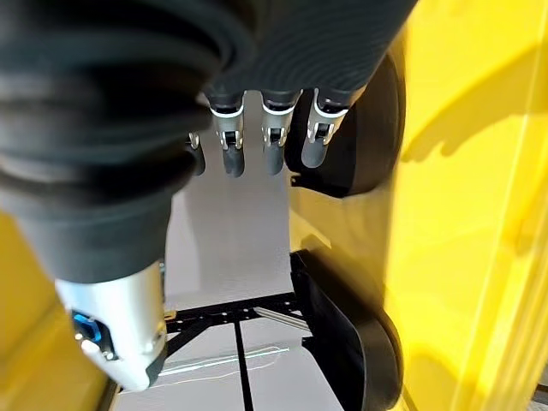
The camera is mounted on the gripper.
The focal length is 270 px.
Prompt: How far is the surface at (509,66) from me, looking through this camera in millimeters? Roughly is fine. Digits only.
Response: 123

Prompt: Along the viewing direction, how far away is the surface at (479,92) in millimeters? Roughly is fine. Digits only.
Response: 139

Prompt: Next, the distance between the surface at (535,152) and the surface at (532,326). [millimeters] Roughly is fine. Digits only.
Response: 94

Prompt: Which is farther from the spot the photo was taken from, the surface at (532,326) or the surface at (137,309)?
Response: surface at (532,326)

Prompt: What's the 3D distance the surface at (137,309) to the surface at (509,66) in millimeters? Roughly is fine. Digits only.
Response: 181

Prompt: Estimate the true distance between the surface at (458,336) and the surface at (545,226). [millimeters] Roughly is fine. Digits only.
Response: 89

